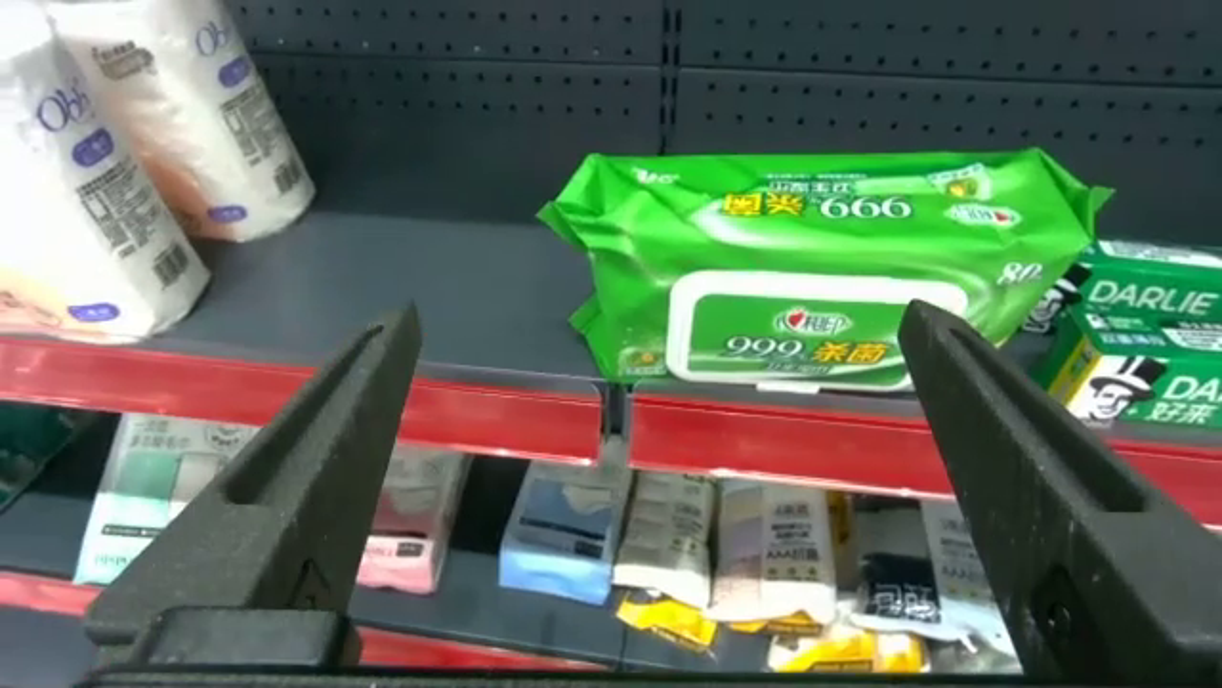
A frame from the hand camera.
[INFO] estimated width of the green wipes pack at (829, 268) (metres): 0.11
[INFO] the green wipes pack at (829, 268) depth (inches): 10
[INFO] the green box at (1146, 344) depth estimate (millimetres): 272
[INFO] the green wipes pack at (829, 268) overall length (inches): 7
